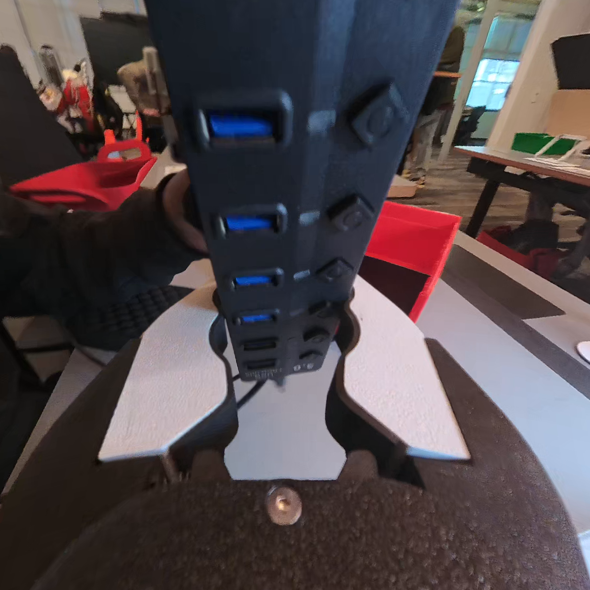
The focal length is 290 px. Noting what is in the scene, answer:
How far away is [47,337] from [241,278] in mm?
482

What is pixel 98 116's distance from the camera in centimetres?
370.4

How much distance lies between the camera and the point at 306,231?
0.257ft

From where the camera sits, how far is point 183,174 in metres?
0.197

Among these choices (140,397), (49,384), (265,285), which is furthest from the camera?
(49,384)

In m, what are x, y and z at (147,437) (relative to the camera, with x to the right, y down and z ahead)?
(-0.032, 0.031, 0.062)

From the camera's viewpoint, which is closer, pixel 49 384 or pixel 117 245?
pixel 117 245

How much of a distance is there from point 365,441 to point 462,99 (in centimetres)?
652.9

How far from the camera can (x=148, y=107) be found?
2.825 meters

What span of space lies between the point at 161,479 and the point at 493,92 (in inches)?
268.22

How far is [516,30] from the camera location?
15.175 ft

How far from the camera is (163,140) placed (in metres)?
3.132

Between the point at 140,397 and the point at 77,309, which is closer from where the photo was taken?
the point at 140,397

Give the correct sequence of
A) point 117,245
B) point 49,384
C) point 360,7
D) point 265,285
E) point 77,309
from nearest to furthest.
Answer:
point 360,7 < point 265,285 < point 117,245 < point 49,384 < point 77,309

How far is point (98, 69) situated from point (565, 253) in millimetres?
5684

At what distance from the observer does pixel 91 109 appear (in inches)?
142.49

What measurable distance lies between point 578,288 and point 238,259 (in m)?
2.627

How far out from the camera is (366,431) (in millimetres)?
67

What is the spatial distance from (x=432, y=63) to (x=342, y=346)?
0.267 feet

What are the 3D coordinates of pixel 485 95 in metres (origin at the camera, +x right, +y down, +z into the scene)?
(3.153, -3.297, 5.067)

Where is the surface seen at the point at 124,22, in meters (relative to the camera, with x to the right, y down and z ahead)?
(-2.417, -3.833, 4.126)

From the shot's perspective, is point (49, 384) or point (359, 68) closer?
point (359, 68)

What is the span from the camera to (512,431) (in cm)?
6.6
